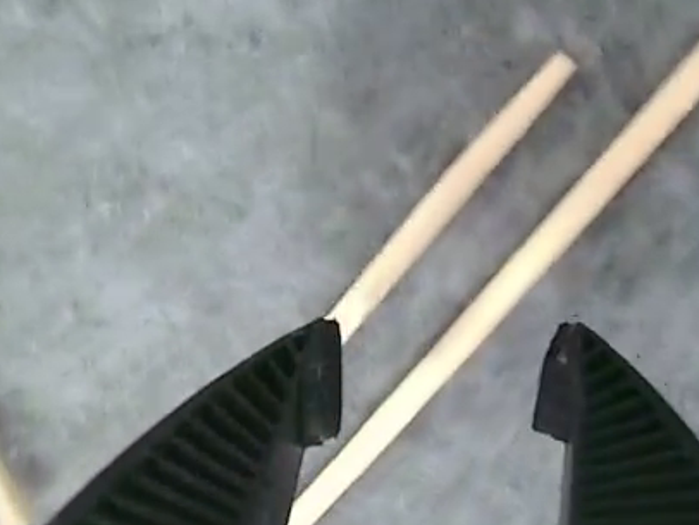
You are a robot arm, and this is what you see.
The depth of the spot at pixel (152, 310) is 15.8 cm.
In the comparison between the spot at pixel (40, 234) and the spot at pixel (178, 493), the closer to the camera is the spot at pixel (178, 493).
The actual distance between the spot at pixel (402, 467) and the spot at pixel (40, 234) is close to 8.5 cm.
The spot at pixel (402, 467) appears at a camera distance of 16.0 cm.
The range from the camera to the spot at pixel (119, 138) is 14.5 cm.
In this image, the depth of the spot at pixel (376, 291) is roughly 14.5 cm.
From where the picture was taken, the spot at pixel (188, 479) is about 9.6 cm away.
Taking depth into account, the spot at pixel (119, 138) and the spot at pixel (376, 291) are 5.5 cm apart.
